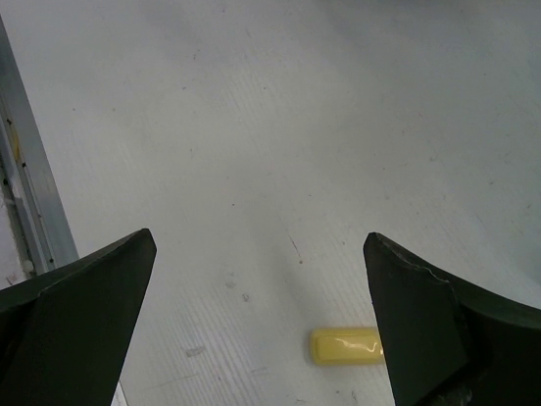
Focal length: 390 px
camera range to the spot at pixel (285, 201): 30.1 centimetres
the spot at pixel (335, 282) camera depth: 28.0 centimetres
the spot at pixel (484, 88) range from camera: 31.4 centimetres
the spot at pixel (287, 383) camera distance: 26.3 centimetres
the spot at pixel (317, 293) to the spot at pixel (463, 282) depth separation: 18.4 centimetres
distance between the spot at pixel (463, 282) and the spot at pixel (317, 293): 19.0 centimetres
